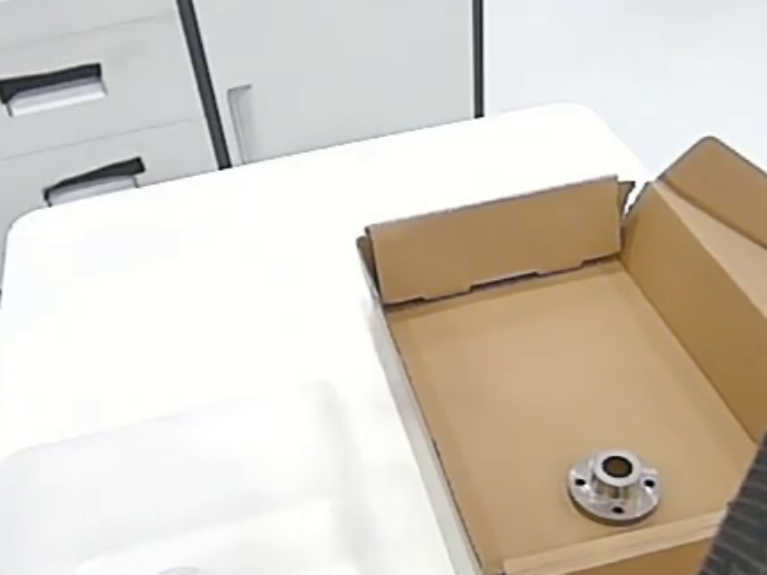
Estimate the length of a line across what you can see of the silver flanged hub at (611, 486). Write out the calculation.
True size ≈ 5.6 cm
Edge pixels: (569, 486), (659, 486)
Size in pixels = 659 - 569 = 90 px
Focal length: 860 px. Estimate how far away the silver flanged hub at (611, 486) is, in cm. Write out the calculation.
Depth = focal length * true size / size in pixels = 860 * 5.6 / 90 = 53.5 cm
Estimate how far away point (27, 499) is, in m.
0.574
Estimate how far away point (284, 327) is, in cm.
67.7
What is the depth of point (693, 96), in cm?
217.8
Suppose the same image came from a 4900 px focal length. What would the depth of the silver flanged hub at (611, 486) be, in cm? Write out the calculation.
Depth = focal length * true size / size in pixels = 4900 * 5.6 / 90 = 304.9 cm
